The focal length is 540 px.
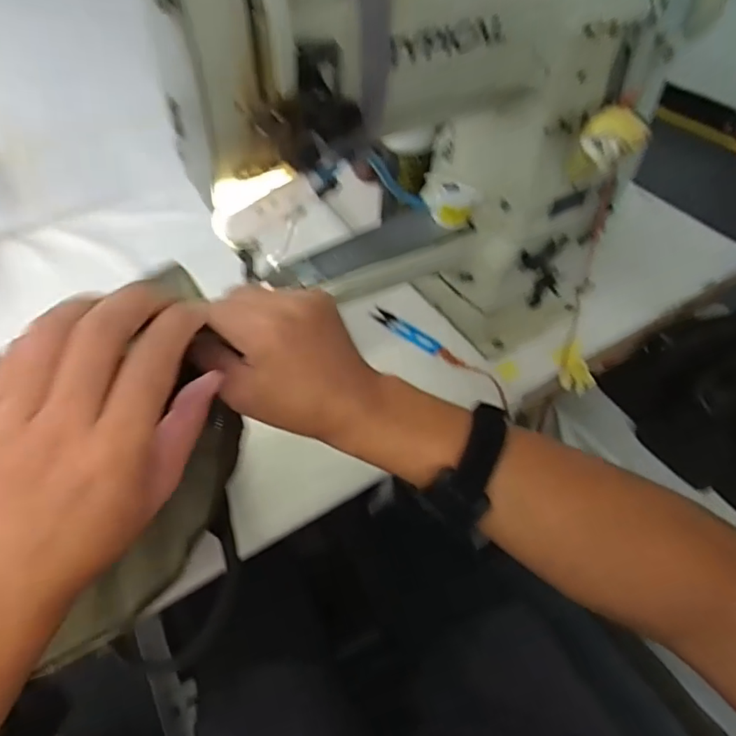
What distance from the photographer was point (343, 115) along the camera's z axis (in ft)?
1.19

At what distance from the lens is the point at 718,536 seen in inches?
11.68

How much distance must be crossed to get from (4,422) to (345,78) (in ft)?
0.92

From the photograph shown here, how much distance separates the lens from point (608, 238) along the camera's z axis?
93.5 centimetres

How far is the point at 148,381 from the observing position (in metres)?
0.24

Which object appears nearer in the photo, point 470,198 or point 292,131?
point 292,131

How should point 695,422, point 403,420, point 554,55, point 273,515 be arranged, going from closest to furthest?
point 403,420
point 554,55
point 273,515
point 695,422

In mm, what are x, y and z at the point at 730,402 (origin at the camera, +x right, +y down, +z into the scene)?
(431, 41, 642)

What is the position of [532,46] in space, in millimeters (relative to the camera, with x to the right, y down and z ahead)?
(124, -242, 407)

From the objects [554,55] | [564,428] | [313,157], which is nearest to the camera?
[313,157]

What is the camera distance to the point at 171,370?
0.25 m

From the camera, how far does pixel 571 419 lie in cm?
84.8

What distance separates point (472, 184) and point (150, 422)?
0.43m

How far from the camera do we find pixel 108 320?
0.23 metres

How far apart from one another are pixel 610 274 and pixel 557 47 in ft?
1.96

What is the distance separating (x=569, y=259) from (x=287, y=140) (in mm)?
388

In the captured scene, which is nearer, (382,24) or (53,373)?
(53,373)

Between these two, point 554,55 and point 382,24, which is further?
point 554,55

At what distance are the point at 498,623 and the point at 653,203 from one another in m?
0.67

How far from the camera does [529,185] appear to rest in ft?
1.67

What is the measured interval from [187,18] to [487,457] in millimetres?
293

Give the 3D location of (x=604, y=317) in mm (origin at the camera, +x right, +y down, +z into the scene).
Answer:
(420, -90, 959)

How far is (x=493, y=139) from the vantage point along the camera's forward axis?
51.1cm
